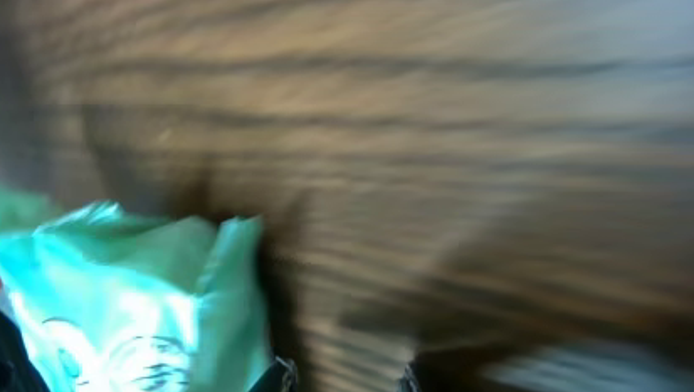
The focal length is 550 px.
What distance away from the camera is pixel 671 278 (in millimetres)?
62

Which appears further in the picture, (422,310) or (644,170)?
(422,310)

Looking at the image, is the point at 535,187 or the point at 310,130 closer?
the point at 535,187

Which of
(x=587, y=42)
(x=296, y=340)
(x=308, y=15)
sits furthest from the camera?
(x=296, y=340)

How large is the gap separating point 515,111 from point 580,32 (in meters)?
0.01

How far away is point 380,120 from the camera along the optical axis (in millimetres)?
79

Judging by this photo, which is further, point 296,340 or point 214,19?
point 296,340

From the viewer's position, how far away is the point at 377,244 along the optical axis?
0.09 m

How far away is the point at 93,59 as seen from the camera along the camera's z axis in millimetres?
122

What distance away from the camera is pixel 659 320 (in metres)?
0.07

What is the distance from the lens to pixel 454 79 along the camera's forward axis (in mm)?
69

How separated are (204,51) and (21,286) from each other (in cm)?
5.3

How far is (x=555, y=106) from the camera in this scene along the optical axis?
6.3 centimetres

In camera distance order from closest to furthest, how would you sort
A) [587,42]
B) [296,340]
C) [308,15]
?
[587,42] < [308,15] < [296,340]

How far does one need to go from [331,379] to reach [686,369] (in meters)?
0.07

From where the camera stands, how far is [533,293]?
7.4 centimetres

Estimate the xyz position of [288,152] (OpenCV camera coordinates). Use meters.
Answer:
(-0.010, -0.007, 0.094)

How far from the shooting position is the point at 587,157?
2.47 inches

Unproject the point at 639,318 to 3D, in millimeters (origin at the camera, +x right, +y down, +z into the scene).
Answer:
(36, 15, 66)

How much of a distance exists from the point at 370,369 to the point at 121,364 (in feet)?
0.14

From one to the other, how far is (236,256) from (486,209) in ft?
0.16

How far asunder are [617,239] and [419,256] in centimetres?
2.9

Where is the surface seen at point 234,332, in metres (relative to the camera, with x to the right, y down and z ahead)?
(-0.020, 0.024, 0.098)
